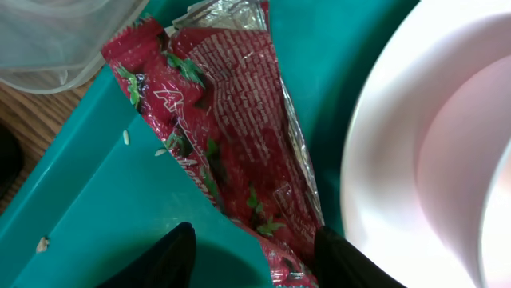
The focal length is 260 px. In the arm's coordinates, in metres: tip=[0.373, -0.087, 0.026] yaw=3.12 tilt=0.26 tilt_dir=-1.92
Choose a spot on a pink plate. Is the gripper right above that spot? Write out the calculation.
Pink plate: pixel (399, 161)
Going straight down, the gripper lands at: (253, 235)
Offset right in the picture ≈ 0.066 m
Offset up in the picture ≈ 0.022 m
Picture right, in the arm's axes = (cos(yaw), sin(yaw)) = (cos(3.12), sin(3.12)) = (-1.000, 0.022)
Picture up, in the arm's axes = (-sin(yaw), cos(yaw)) = (-0.022, -1.000)
Move = offset right × picture right + offset up × picture up = 0.066 × (-1.000, 0.022) + 0.022 × (-0.022, -1.000) = (-0.066, -0.021) m
Goal = tip + move = (0.373, -0.087) + (-0.066, -0.021) = (0.307, -0.108) m
Distance to move = √((-0.066)² + (-0.021)²) = 0.069 m
Lined up (within 0.02 m)? 0.069 ≥ 0.02, so no
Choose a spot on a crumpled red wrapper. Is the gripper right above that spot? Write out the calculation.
Crumpled red wrapper: pixel (231, 120)
Going straight down, the gripper lands at: (253, 235)
Offset right in the picture ≈ -0.007 m
Offset up in the picture ≈ 0.043 m
Picture right, in the arm's axes = (cos(yaw), sin(yaw)) = (cos(3.12), sin(3.12)) = (-1.000, 0.022)
Picture up, in the arm's axes = (-sin(yaw), cos(yaw)) = (-0.022, -1.000)
Move = offset right × picture right + offset up × picture up = -0.007 × (-1.000, 0.022) + 0.043 × (-0.022, -1.000) = (0.006, -0.043) m
Goal = tip + move = (0.373, -0.087) + (0.006, -0.043) = (0.379, -0.130) m
Distance to move = √(0.006² + (-0.043)²) = 0.043 m
Lined up (within 0.02 m)? 0.043 ≥ 0.02, so no
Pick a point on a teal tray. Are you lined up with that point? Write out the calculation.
Teal tray: pixel (104, 208)
Going straight down, the gripper lands at: (253, 235)
Offset right in the picture ≈ -0.068 m
Offset up in the picture ≈ -0.003 m
Picture right, in the arm's axes = (cos(yaw), sin(yaw)) = (cos(3.12), sin(3.12)) = (-1.000, 0.022)
Picture up, in the arm's axes = (-sin(yaw), cos(yaw)) = (-0.022, -1.000)
Move = offset right × picture right + offset up × picture up = -0.068 × (-1.000, 0.022) + (-0.003) × (-0.022, -1.000) = (0.068, 0.002) m
Goal = tip + move = (0.373, -0.087) + (0.068, 0.002) = (0.441, -0.085) m
Distance to move = √(0.068² + 0.002²) = 0.068 m
Lined up (within 0.02 m)? 0.068 ≥ 0.02, so no
